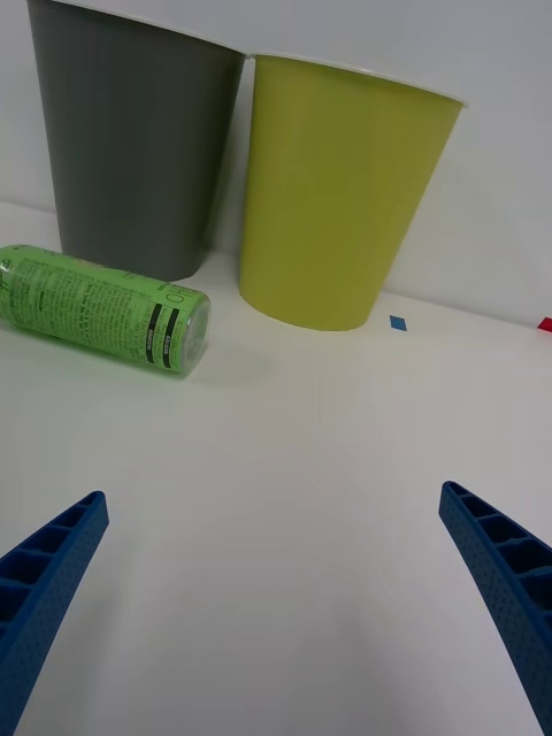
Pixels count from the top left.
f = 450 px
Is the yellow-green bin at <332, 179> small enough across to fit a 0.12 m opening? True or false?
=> False
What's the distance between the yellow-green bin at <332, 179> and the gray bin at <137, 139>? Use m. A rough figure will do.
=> 0.17
